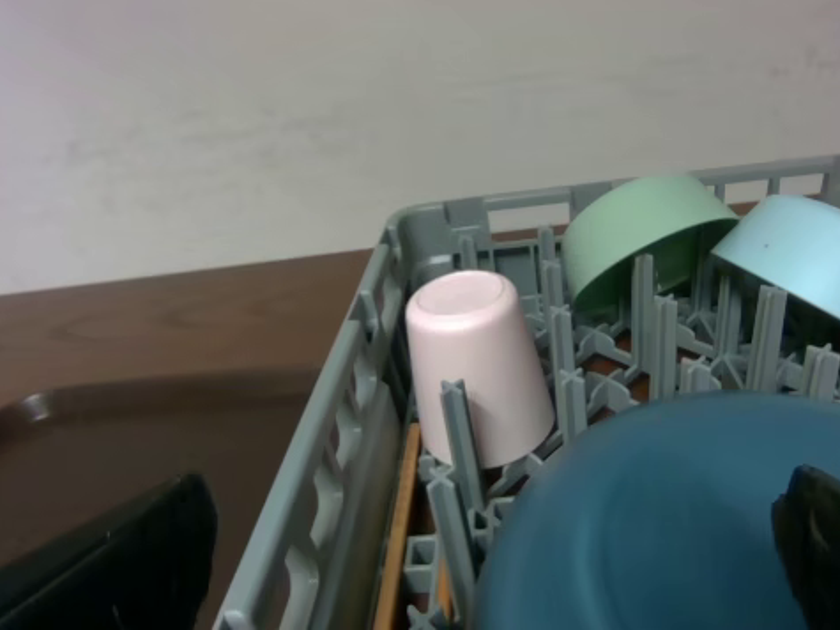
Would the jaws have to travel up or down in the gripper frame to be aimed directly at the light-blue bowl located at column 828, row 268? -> Down.
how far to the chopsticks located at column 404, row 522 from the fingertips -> 20.1 cm.
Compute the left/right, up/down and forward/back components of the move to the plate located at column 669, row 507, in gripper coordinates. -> 5.3 cm right, 5.0 cm down, 5.6 cm forward.
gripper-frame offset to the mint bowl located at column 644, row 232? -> 8.8 cm right, 2.5 cm down, 24.4 cm forward.
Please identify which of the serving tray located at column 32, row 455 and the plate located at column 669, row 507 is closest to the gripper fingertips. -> The plate.
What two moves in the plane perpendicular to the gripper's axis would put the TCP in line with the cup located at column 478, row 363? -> 0.5 cm left, 6.5 cm down.
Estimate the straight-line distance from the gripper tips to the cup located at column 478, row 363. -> 17.6 cm.
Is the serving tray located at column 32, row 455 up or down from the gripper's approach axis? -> Down.
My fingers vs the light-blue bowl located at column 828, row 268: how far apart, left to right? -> 16.6 cm right.
